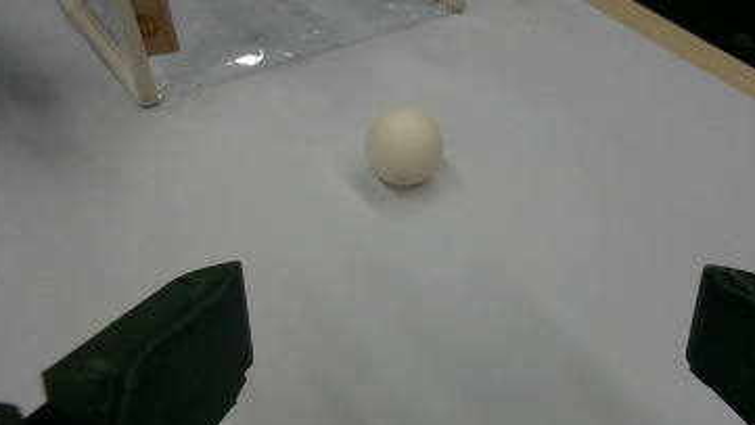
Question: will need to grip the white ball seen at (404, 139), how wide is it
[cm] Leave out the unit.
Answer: 3.8

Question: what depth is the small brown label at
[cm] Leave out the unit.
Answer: 23.5

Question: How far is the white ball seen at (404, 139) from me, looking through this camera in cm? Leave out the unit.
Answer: 22.1

